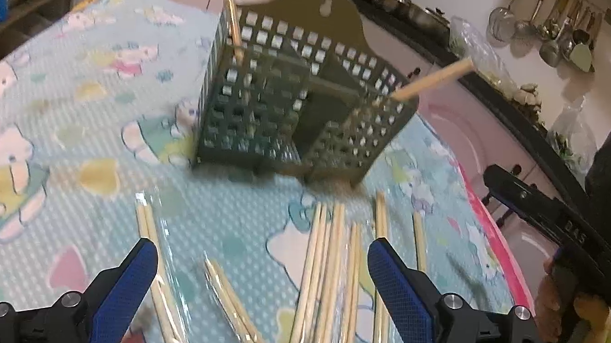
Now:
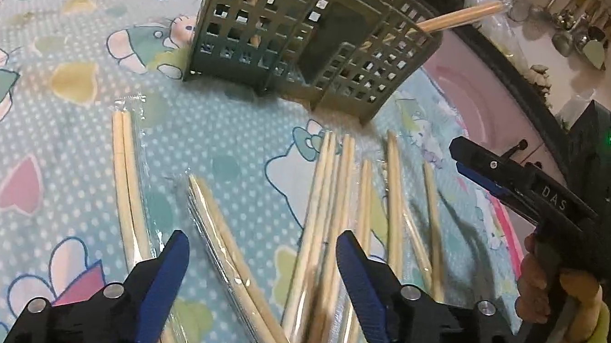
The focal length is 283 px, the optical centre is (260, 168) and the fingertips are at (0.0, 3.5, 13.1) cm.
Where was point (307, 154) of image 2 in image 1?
[301, 226]
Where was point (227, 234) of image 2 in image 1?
[237, 302]
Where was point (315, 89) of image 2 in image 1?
[306, 166]
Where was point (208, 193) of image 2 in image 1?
[220, 270]
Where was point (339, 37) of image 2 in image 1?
[325, 114]
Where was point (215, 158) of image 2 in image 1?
[224, 240]
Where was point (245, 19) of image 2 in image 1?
[240, 116]
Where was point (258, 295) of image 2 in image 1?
out of view
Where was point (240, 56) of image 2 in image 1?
[239, 145]
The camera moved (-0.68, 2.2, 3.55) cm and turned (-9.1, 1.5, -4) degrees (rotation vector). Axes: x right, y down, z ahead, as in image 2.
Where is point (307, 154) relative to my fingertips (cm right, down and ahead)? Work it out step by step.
Match in image 1: (301, 226)
Lens distortion: small
Without the rotation = (301, 226) rotated by (9.1, -1.5, 4) degrees = (290, 183)
Shift in y = 183 - 154 = 29 px
Pixels from centre = 183 - 168 = 15 px
Depth = (focal length * move down - pixels from centre * move ahead) / shift = (283 * 2.2 - 15 * 3.55) / 29 = (622.6 - 53.25) / 29 = 569.35 / 29 = 19.6 cm
Right of the camera = (x - centre x) * depth / focal length = (307 - 260) * 19.6 / 283 = 3.3 cm
Down from the camera = (y - centre y) * depth / focal length = (154 - 168) * 19.6 / 283 = -1.0 cm
Offset = (right, down, depth) - fingertips = (3.3, -1.0, 19.6) - (0.0, 3.5, 13.1) = (3.3, -4.5, 6.5) cm
Between the fingers? no
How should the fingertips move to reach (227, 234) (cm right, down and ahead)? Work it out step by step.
Match in image 1: (237, 302)
Lens distortion: too large to triangulate
Estimated depth ~ 12.3 cm
Right of the camera = (x - centre x) * depth / focal length = (227 - 260) * 12.3 / 283 = -1.4 cm
Down from the camera = (y - centre y) * depth / focal length = (234 - 168) * 12.3 / 283 = 2.9 cm
Offset = (right, down, depth) - fingertips = (-1.4, 2.9, 12.3) - (0.0, 3.5, 13.1) = (-1.4, -0.6, -0.8) cm
Between the fingers? yes
